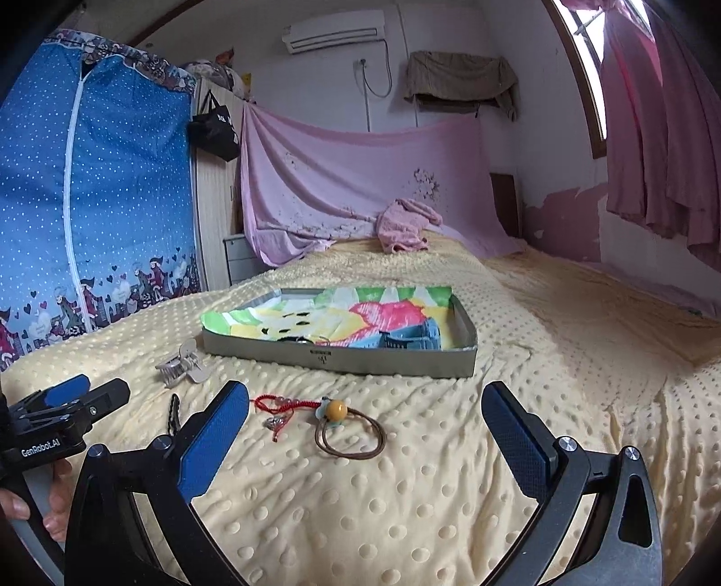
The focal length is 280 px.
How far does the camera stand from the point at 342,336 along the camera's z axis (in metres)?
0.39

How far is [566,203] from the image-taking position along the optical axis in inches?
42.26

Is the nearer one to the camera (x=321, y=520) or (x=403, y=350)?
(x=321, y=520)

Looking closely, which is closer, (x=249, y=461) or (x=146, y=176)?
(x=249, y=461)

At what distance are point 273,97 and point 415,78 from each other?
1081 millimetres

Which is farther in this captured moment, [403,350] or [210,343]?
[210,343]

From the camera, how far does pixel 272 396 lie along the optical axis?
24.9 centimetres

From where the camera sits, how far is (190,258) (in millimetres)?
1139

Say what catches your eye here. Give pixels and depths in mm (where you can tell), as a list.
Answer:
- soft dimpled bed cover (405, 518): 130 mm
- shallow box (342, 358): 285 mm
- amber bead (337, 409): 210 mm
- red cord bracelet (275, 405)

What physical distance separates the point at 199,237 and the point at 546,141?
2.03m

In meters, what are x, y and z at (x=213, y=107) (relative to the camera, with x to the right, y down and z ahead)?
(-0.900, -1.190, 1.172)

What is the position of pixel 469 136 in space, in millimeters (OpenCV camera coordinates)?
(743, -1162, 1559)

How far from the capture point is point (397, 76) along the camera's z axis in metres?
1.50

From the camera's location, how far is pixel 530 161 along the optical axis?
1360 mm

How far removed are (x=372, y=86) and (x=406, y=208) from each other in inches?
41.41

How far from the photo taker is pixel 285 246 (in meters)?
1.46

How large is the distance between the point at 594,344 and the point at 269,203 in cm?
167.4

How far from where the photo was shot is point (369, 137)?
1.65 m
